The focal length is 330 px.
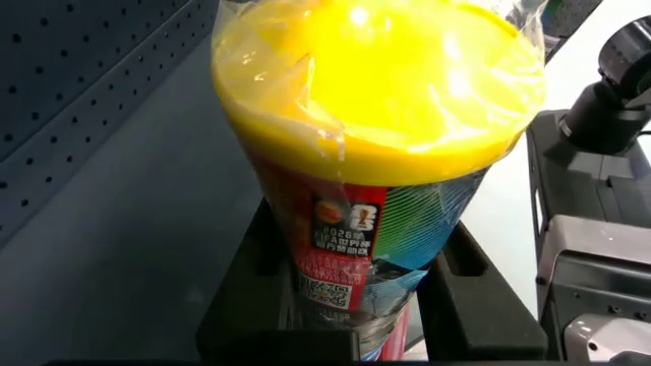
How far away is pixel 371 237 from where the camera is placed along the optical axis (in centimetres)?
6.0

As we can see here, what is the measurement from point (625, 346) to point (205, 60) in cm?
54.8

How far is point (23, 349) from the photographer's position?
0.217 meters

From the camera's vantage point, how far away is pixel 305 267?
75 millimetres

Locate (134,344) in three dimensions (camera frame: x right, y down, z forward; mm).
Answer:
(-124, 103, 221)

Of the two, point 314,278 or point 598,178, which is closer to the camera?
point 314,278

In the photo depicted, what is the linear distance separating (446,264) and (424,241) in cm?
1.8

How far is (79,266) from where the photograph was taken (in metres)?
0.251

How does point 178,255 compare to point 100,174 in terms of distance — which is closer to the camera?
point 178,255

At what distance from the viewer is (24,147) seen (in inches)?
10.23

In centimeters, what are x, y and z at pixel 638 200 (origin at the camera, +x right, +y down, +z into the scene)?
(39.8, 1.5, 41.6)

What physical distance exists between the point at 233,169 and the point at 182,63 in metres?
0.194

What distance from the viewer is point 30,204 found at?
0.888 feet

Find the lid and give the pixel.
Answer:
(376, 82)

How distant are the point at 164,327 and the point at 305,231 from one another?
0.212 m

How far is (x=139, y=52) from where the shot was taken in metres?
0.350

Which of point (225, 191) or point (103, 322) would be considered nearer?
point (103, 322)

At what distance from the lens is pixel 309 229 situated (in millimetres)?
63

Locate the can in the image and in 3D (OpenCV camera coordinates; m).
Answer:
(392, 239), at (0.013, 0.009, 0.061)
